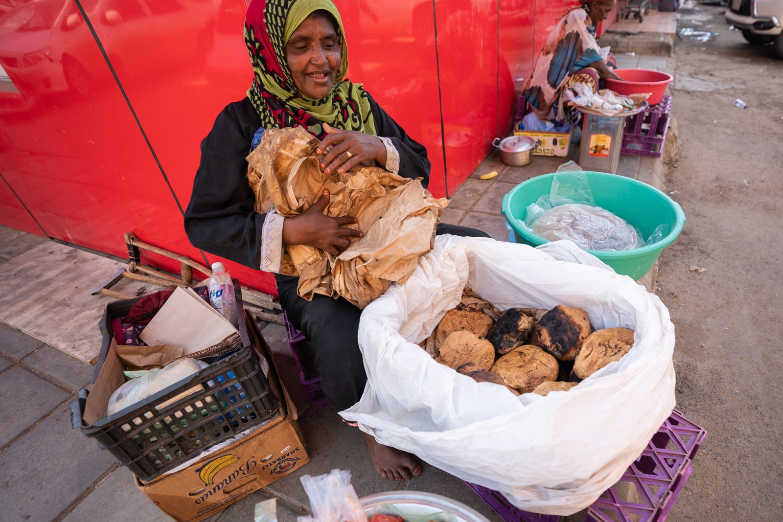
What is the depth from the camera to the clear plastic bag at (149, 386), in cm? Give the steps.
Opposite edges: (106, 415), (208, 363)
Real size across the view ≈ 39.8 cm
Size in the image = sqrt((208 - 106)^2 + (415 - 363)^2) = 114 px
Focal length ≈ 420 px
Depth = focal length * real size / size in the image = 420 * 39.8 / 114 = 146.6 cm
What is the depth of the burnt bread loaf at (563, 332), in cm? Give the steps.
Opposite edges: (561, 304), (561, 360)
Real size across the view ≈ 20.2 cm
Size in the image = 360 - 304 = 56 px
Depth = focal length * real size / size in the image = 420 * 20.2 / 56 = 151.5 cm
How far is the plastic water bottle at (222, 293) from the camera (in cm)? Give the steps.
Opposite edges: (220, 262), (227, 319)
Real size across the view ≈ 26.1 cm
Size in the image = sqrt((227 - 220)^2 + (319 - 262)^2) = 57 px
Depth = focal length * real size / size in the image = 420 * 26.1 / 57 = 192.3 cm
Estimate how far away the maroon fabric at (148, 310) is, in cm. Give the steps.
Opposite edges: (123, 322), (173, 289)
Real size across the view ≈ 26.7 cm
Size in the image = sqrt((173 - 123)^2 + (322 - 289)^2) = 60 px
Depth = focal length * real size / size in the image = 420 * 26.7 / 60 = 186.9 cm
